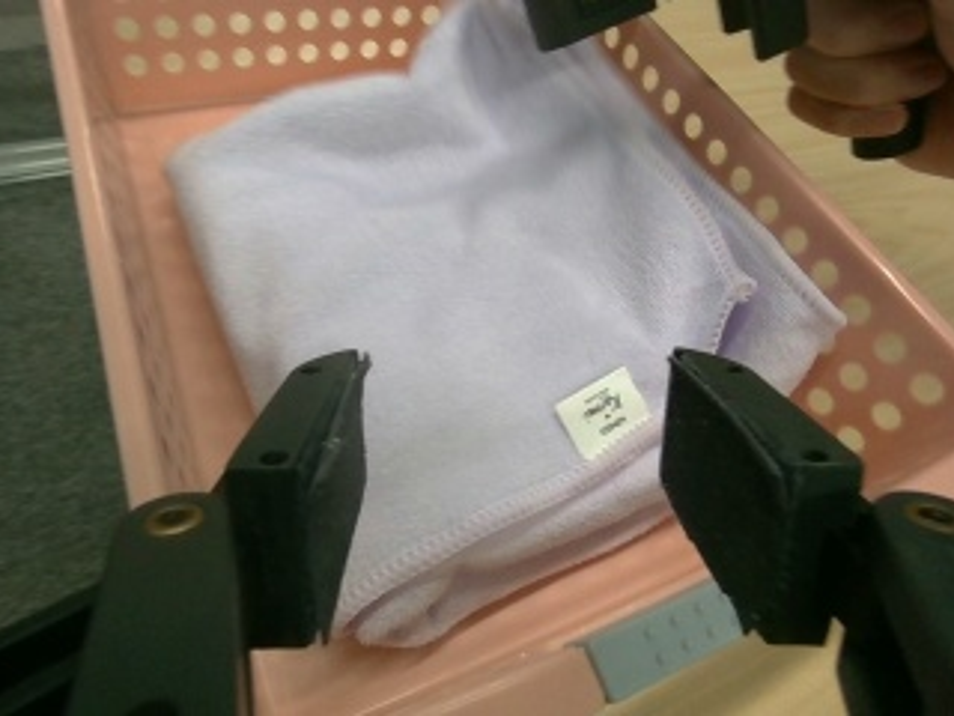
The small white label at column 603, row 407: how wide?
2.0 cm
